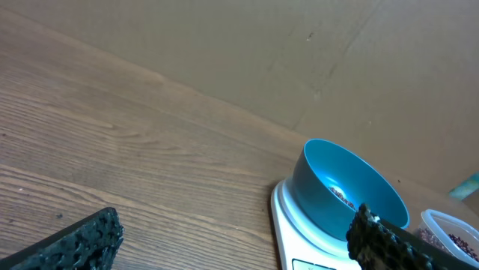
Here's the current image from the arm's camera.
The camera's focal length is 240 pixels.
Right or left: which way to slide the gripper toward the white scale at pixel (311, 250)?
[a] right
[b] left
[a]
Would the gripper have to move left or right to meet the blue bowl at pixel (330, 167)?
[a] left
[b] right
[b]
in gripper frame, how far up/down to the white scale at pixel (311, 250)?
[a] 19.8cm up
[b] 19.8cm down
[b]
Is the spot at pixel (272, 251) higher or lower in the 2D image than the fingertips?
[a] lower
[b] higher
[a]
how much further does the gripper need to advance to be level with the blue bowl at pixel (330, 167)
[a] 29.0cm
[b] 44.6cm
[a]
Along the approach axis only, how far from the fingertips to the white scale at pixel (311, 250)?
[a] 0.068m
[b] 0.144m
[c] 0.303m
[b]
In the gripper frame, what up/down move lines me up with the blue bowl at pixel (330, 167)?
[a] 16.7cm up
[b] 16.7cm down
[b]
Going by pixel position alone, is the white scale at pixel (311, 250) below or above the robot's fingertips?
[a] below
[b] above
[a]
